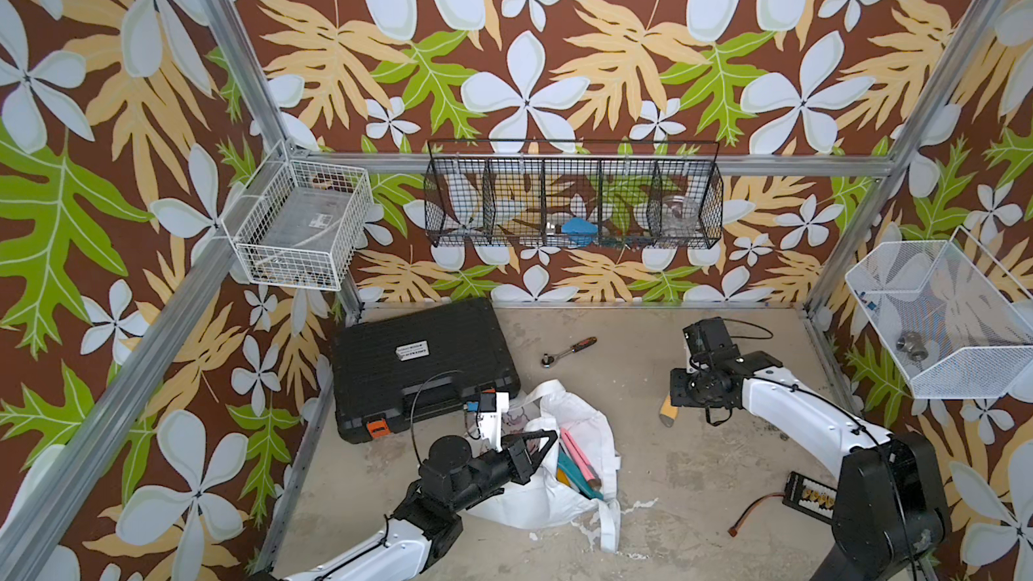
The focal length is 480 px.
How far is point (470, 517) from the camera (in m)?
0.873
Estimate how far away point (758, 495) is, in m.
0.923
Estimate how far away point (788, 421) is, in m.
0.585
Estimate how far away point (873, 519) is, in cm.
47.1
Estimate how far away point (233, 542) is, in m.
0.811
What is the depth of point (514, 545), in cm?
86.0
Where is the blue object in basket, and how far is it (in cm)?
(581, 231), 96.1 cm
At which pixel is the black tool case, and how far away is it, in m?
(394, 370), 1.022 m
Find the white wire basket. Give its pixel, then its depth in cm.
(301, 222), 86.5 cm
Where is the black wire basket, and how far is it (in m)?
(491, 204), 1.005 m
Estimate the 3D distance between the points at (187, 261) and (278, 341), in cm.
27.6
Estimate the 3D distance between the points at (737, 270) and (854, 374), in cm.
36.0
